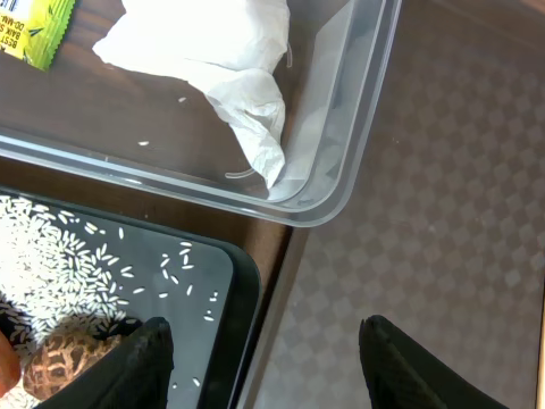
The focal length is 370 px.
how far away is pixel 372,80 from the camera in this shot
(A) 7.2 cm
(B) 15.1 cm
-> (B) 15.1 cm
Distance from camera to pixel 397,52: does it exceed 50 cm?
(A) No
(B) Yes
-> (A) No
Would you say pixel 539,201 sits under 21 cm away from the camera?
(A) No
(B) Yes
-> (A) No
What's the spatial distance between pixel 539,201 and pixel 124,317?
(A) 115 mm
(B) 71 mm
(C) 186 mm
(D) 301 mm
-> (D) 301 mm
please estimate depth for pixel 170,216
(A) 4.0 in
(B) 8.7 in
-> (B) 8.7 in
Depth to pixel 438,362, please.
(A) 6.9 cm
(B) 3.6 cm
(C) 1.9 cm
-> (A) 6.9 cm
